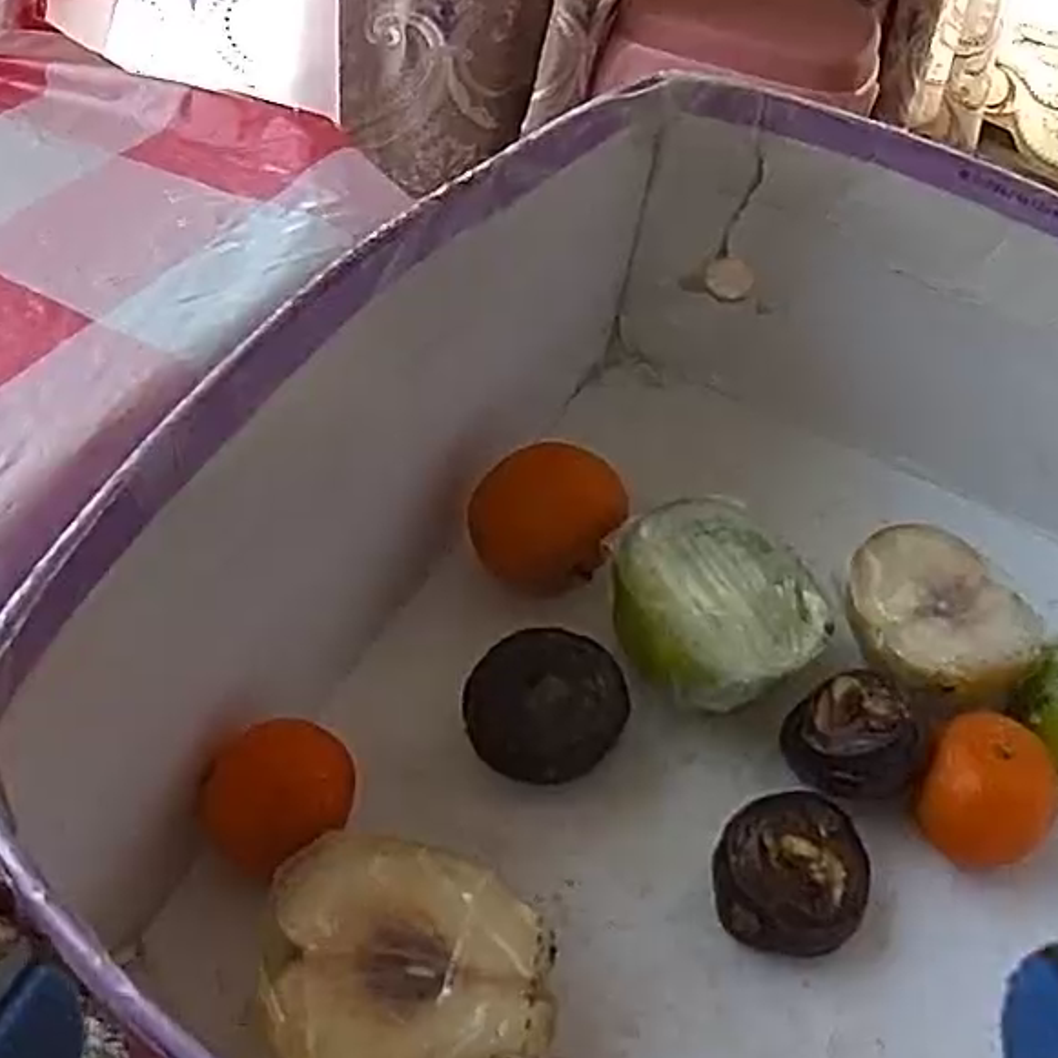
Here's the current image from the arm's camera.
If this photo were flipped top to bottom, would the orange at column 281, row 785 appear to the left or right of the dark purple fruit at column 545, row 703? left
To slide the orange at column 281, row 785 to the nearest side edge of the photo, which way should it move, right or left? left
